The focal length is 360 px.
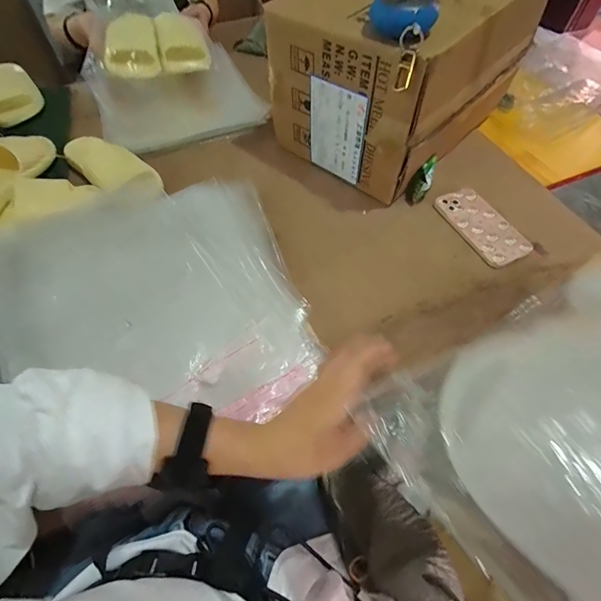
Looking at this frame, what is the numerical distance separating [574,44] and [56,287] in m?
2.69

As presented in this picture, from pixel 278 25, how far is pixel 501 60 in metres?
0.36

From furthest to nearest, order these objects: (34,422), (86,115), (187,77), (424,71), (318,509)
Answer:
(86,115)
(187,77)
(318,509)
(424,71)
(34,422)

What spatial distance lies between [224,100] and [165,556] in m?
0.87

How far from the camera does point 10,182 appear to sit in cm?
57.5

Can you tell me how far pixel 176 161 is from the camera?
72.7cm

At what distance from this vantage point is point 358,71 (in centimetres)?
49.6

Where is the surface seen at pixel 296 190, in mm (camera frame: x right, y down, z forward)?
(-8, -196, 649)

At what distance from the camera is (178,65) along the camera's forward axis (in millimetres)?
691

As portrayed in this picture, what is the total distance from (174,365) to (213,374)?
5.0cm

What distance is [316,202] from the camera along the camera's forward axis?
2.103 ft

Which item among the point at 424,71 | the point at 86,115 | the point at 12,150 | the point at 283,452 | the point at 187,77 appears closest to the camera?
the point at 283,452

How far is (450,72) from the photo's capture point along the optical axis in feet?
1.58

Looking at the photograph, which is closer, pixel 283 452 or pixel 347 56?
pixel 283 452

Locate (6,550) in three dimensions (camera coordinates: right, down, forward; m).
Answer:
(-0.220, 0.187, 0.263)

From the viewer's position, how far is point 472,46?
49.2 centimetres

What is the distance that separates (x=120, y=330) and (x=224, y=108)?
2.073 ft

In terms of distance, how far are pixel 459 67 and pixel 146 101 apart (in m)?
0.59

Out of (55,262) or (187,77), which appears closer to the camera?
(55,262)

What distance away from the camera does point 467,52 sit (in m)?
0.49

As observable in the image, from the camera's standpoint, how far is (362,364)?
0.31m

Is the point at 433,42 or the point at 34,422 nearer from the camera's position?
the point at 34,422

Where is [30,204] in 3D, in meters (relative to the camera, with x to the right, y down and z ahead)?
(-0.439, -0.156, 0.570)
